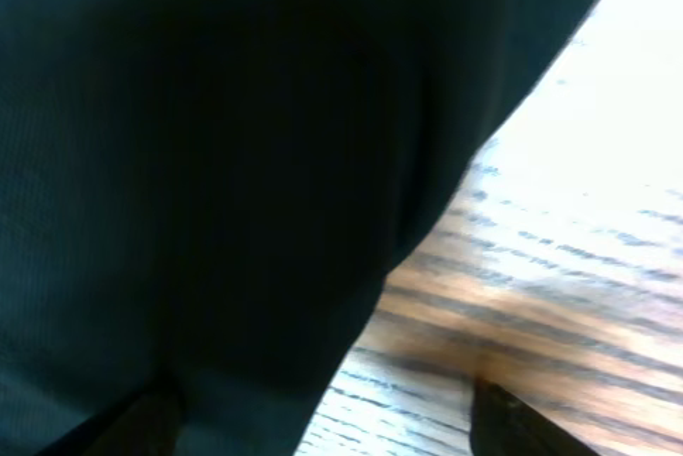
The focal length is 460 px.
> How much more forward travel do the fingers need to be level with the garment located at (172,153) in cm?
1.7
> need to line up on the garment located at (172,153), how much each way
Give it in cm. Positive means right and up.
[-2.9, +4.8]
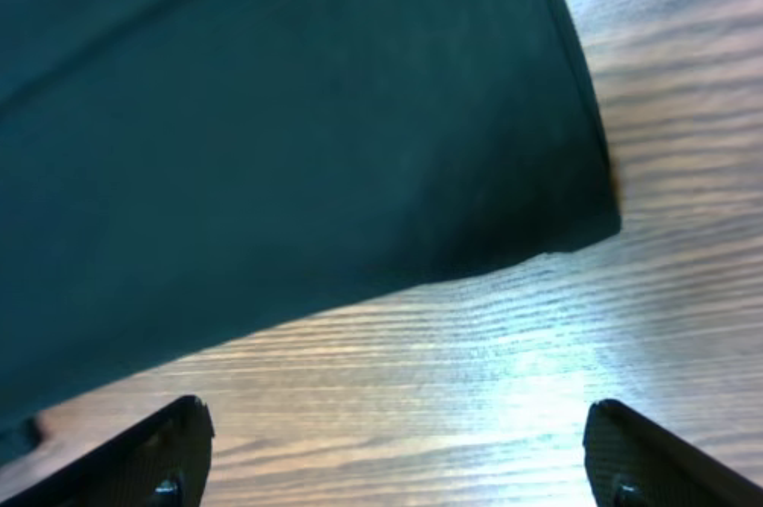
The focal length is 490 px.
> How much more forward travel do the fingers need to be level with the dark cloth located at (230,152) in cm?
13.9
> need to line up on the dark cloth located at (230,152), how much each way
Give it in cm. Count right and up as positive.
[-7.3, +1.8]
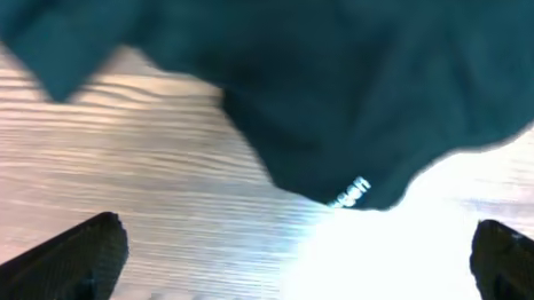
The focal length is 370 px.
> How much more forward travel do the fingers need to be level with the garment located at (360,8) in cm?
15.0
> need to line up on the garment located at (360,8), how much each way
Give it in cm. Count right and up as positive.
[+3.6, +2.5]
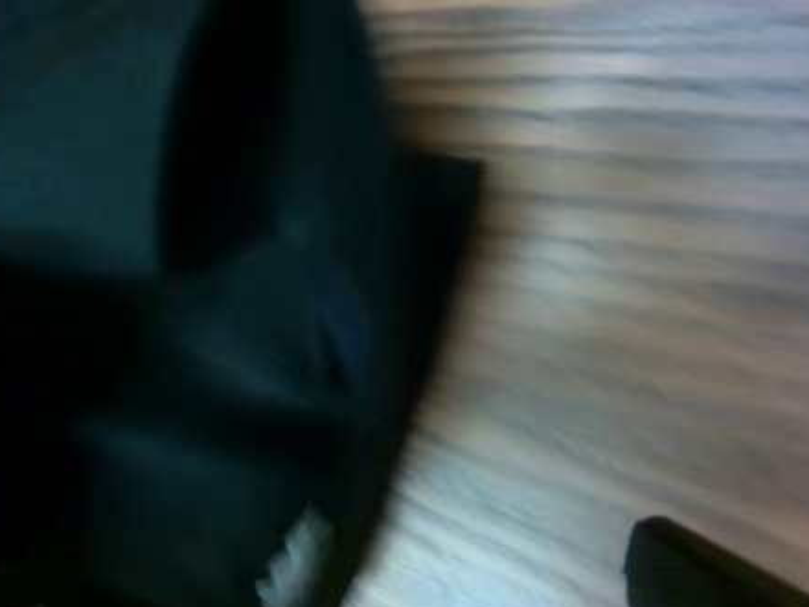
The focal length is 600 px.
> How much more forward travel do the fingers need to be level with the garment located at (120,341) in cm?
8.3
